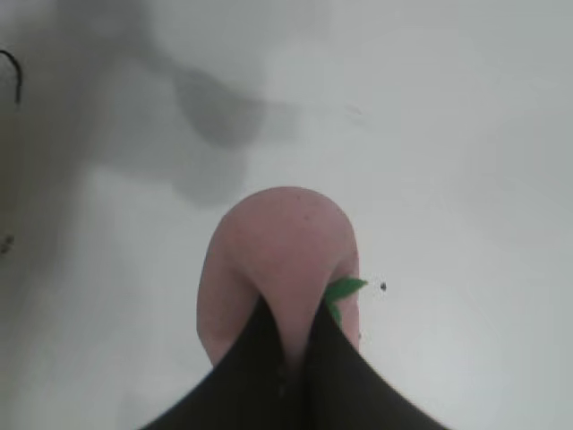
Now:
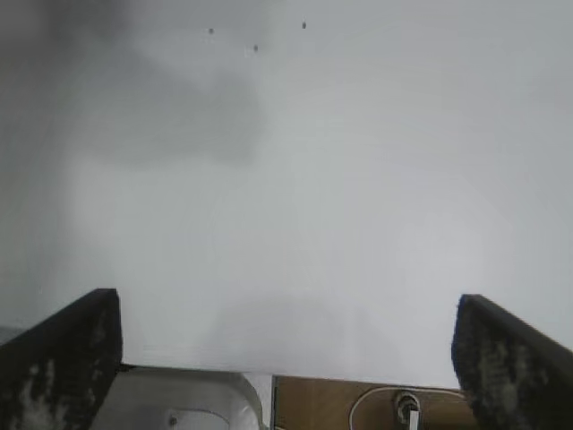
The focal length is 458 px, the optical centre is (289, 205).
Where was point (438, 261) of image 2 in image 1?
out of view
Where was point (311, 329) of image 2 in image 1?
out of view
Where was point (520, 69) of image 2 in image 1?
out of view
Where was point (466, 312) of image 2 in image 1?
on the gripper
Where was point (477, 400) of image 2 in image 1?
on the gripper
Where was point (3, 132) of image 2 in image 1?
out of view
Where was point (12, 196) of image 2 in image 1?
out of view
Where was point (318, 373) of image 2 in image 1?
out of view
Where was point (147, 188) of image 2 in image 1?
out of view
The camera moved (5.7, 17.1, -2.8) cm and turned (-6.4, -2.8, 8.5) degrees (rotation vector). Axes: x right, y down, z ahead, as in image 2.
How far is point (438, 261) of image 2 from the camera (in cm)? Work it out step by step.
In image 1: out of view, so can't triangulate
Depth ≈ 33.4 cm
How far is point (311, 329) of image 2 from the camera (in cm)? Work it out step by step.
In image 1: out of view, so can't triangulate
Depth ≈ 34.2 cm
